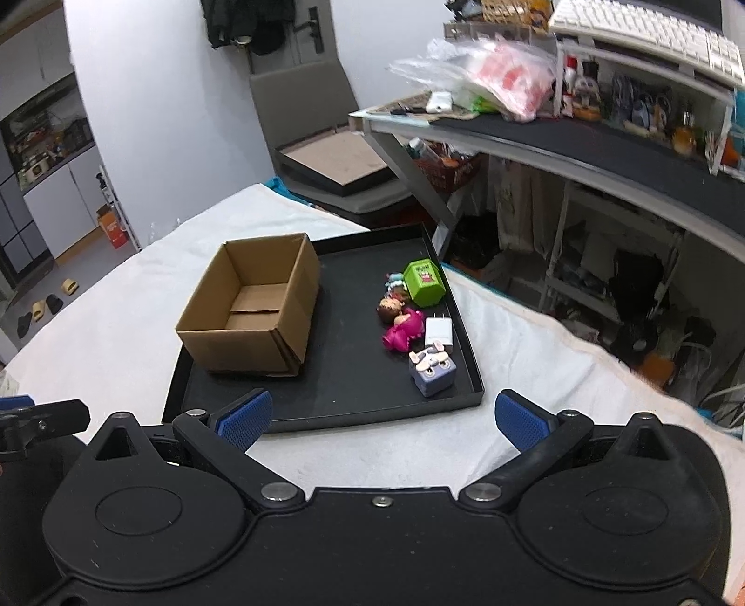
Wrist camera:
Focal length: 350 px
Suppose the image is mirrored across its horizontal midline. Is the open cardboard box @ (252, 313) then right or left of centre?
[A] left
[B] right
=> A
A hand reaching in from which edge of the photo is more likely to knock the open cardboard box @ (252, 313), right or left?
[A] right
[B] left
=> B
